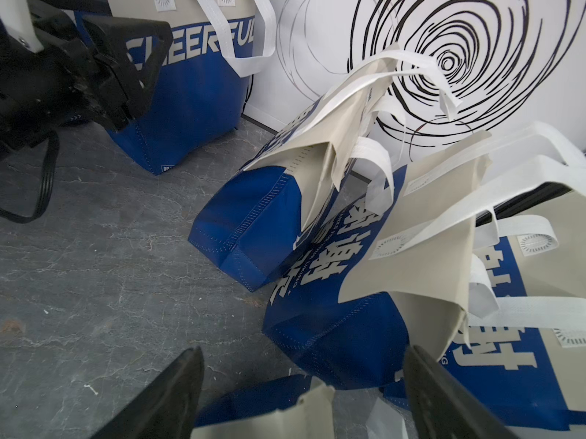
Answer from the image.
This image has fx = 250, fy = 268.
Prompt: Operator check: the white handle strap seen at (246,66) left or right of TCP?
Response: Going by the photo, left.

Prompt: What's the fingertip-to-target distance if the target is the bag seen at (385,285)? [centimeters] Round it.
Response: The fingertips are 7 cm from the bag seen at (385,285).

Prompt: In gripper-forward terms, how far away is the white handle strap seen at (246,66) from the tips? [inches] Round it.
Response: Still 14 in.

